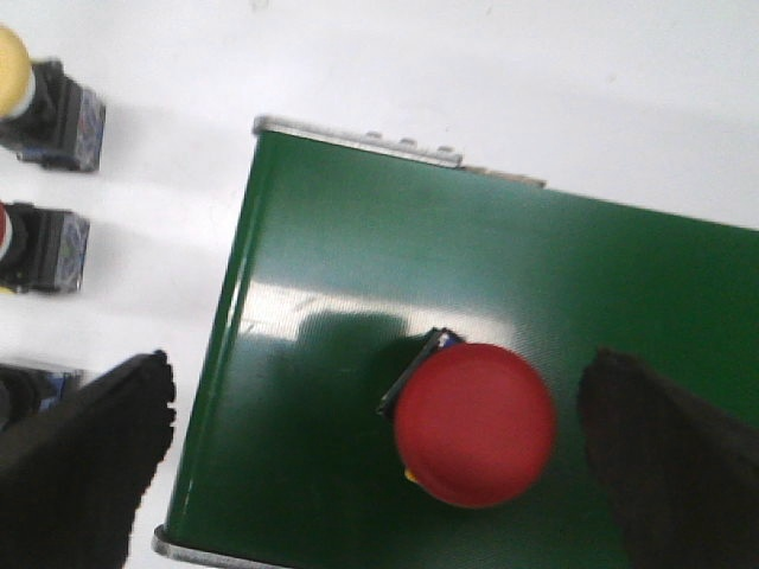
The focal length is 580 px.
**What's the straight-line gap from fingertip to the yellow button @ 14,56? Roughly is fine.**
Approximately 192 millimetres

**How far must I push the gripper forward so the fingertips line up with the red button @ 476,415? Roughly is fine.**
Approximately 24 millimetres

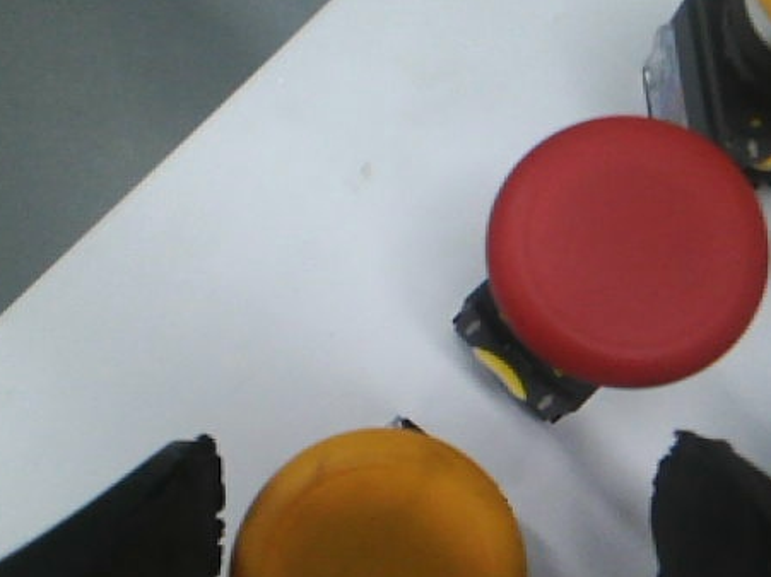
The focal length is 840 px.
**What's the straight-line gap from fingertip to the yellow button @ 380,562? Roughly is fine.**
Approximately 13 millimetres

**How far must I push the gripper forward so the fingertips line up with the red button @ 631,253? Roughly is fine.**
Approximately 10 millimetres

